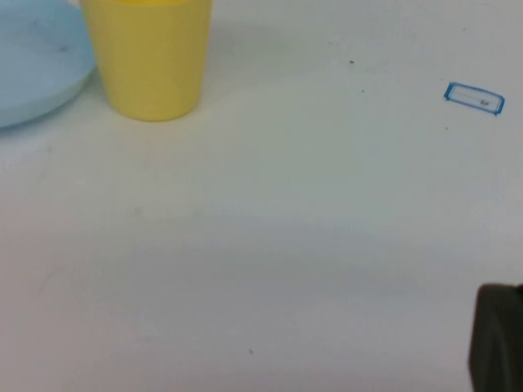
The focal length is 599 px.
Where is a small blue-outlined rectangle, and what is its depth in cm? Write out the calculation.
Pixel: (475, 99)
Endpoints: (447, 89), (503, 106)
Size in the image = √((503 - 447)² + (106 - 89)²) = 59 px
True size ≈ 3.9 cm
Distance = focal length · true size / size in the image = 599 · 3.9 / 59 = 39.6 cm
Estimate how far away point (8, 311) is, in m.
0.27
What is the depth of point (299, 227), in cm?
32.1
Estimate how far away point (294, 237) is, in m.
0.32
